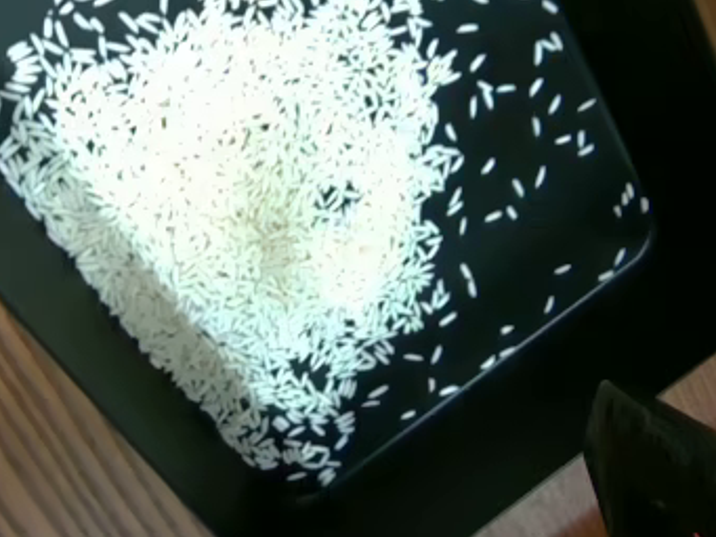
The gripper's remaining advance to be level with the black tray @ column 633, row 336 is 11 cm.
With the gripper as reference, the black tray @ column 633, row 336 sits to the right.
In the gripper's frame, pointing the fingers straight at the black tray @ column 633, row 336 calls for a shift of 12 cm to the right and 7 cm down.
